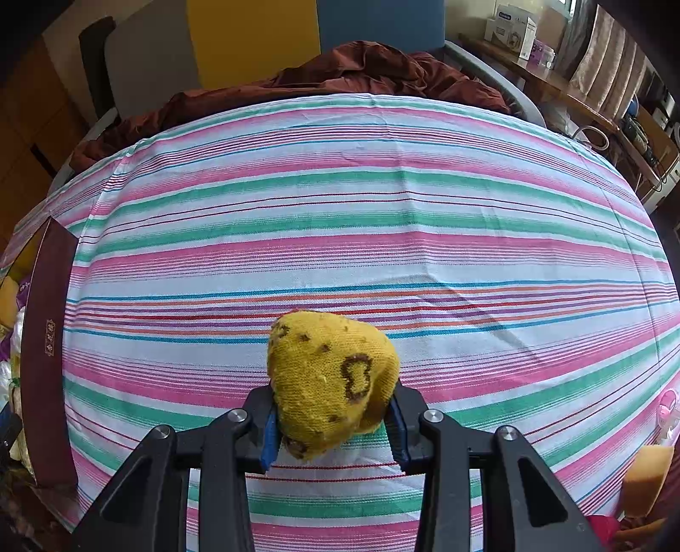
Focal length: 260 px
The estimated depth of pixel (458, 408) from the camera is 126 mm.
Comparing how far pixel (375, 98) and pixel (381, 272) are from the camera, the farther is pixel (375, 98).
Between pixel (319, 166) and pixel (256, 361), the lens is nearest to pixel (256, 361).
The vector from pixel (375, 98) to pixel (366, 135) has a length of 92 mm.
The actual distance between pixel (319, 166) and pixel (381, 272) is close to 110 mm.
From the lens, pixel (161, 335) is about 148 mm away.
Pixel (366, 135) is at a depth of 217 mm.
